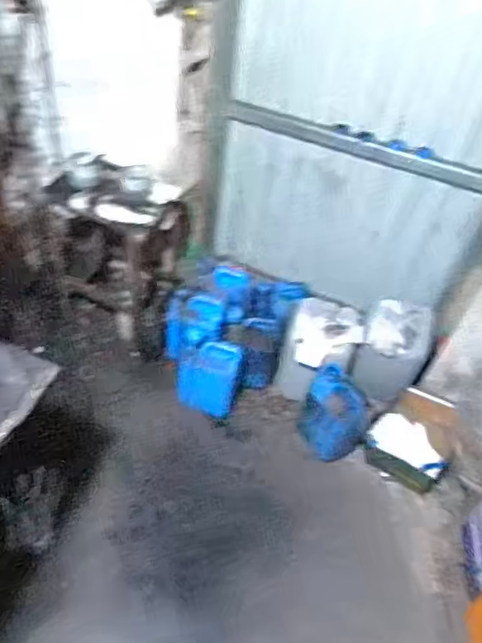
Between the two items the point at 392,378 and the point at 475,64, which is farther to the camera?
the point at 392,378

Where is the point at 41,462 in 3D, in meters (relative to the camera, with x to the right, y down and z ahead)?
(-0.580, 0.414, 1.470)

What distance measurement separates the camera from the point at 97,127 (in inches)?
71.95

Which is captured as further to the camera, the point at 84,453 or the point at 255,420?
the point at 255,420

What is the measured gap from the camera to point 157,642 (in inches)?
49.74

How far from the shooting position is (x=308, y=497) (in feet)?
5.515

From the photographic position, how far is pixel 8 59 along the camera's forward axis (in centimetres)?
169.9

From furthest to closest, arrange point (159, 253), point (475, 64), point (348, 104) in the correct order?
point (159, 253) > point (348, 104) > point (475, 64)

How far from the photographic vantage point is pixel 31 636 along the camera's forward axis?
1237 mm

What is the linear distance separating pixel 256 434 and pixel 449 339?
687 millimetres

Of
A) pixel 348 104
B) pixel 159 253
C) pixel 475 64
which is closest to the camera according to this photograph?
pixel 475 64

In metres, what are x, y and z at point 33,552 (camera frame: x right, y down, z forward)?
(-0.573, 0.640, 1.373)

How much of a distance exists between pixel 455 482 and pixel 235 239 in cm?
108.8

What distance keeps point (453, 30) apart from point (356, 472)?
1215 millimetres

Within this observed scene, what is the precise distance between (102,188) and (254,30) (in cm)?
60.7

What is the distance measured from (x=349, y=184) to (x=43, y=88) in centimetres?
103.6

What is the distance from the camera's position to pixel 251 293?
1837 millimetres

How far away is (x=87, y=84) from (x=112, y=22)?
208 millimetres

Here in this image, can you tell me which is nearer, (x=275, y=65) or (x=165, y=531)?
(x=165, y=531)

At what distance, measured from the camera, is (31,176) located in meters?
1.956

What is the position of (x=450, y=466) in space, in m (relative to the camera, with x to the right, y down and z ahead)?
(0.648, 0.464, 1.695)

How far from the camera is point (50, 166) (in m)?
1.937

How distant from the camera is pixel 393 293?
1.814 m
